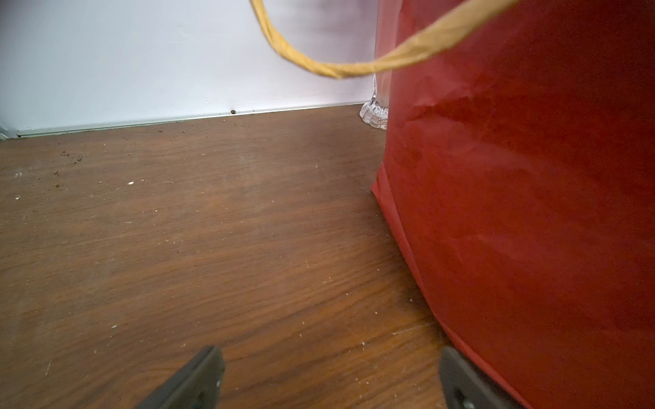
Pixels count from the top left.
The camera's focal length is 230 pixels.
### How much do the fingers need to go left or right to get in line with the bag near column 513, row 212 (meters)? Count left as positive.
-0.093

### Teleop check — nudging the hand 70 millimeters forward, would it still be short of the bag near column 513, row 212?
No

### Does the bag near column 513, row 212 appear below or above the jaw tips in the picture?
Above

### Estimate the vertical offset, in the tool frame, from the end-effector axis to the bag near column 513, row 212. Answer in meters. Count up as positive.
0.038

